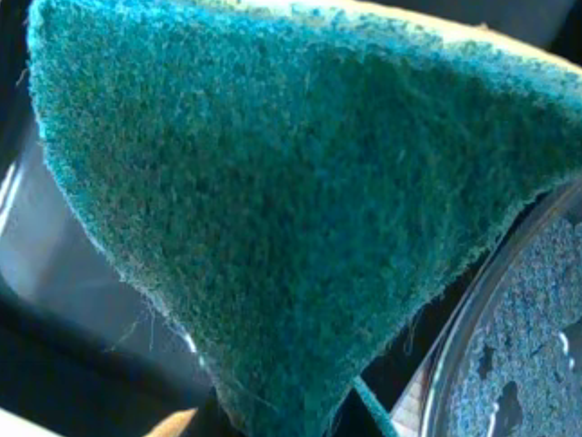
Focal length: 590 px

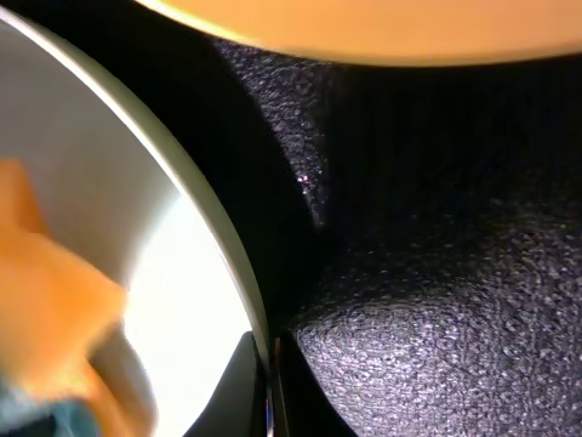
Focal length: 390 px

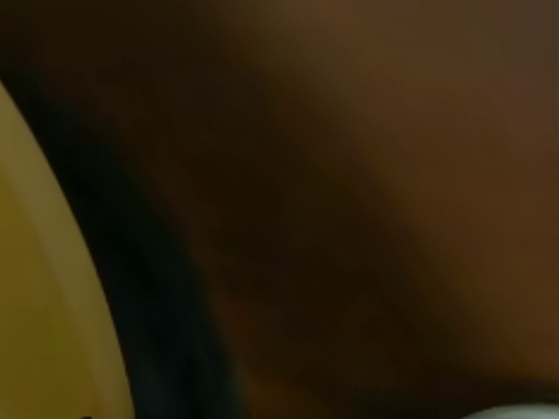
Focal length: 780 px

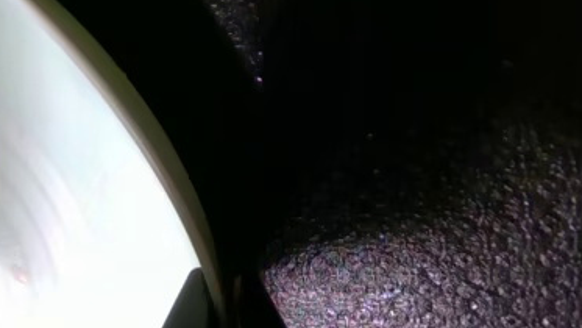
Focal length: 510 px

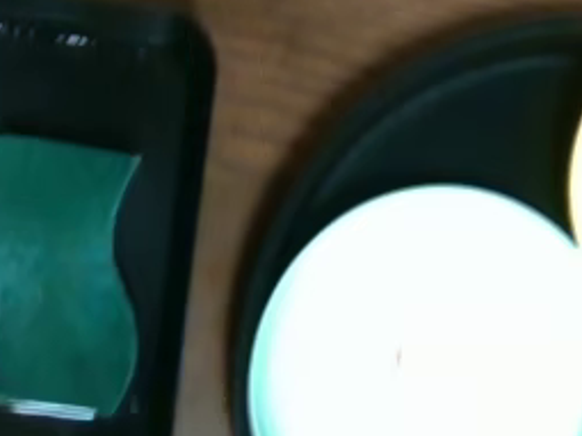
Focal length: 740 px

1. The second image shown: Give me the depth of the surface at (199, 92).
Approximately 8.7 cm
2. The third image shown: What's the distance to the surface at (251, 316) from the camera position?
Approximately 28.7 cm
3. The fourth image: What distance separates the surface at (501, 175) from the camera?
Approximately 8.8 cm
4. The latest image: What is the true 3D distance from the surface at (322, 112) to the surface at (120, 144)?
Approximately 10.3 cm
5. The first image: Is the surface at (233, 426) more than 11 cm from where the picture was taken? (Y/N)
N
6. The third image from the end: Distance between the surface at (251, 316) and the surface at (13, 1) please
Approximately 14.0 cm
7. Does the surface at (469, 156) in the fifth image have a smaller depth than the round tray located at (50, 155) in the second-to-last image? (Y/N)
N
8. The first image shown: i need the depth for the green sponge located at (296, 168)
Approximately 6.4 cm
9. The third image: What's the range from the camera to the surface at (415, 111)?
Approximately 34.0 cm
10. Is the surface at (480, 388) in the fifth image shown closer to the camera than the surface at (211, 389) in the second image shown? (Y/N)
N
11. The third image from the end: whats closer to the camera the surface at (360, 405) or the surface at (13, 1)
The surface at (13, 1)
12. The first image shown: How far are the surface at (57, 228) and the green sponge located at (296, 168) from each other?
Approximately 21.3 cm
